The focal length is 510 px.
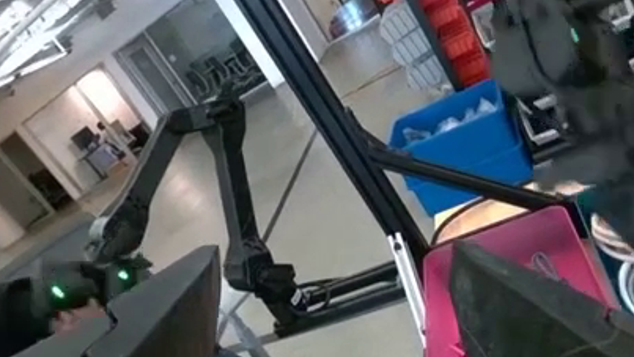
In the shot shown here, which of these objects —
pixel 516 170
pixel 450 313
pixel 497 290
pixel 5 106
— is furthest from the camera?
pixel 5 106

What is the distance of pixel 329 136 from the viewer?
25.80 inches

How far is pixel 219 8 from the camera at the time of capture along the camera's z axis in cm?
522.0

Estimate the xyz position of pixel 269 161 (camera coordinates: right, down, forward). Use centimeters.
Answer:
(-45.0, -16.1, 471.2)

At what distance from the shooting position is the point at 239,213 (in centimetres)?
78.4

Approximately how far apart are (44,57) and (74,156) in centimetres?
104.4

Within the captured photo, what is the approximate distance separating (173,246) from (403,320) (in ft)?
7.868

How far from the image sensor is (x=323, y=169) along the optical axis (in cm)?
393.7

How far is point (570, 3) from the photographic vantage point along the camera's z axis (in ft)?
1.335

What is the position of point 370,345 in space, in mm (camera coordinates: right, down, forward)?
(203, 651, 2001)

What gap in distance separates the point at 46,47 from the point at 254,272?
5.133m

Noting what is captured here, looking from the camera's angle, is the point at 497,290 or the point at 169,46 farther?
the point at 169,46

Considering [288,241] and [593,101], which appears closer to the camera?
[593,101]

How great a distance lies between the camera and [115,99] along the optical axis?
16.889ft

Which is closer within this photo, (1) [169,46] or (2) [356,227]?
(2) [356,227]

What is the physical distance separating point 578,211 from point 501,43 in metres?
0.316

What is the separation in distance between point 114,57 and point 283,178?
242.4 centimetres

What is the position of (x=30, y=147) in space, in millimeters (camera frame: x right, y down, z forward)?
(-2896, -318, 4914)

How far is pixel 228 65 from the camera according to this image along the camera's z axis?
17.569 ft

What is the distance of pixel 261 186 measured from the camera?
424.4cm

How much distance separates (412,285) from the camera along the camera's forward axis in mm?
676

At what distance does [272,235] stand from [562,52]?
3.153m

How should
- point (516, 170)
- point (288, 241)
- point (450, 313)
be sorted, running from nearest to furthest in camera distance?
1. point (450, 313)
2. point (516, 170)
3. point (288, 241)
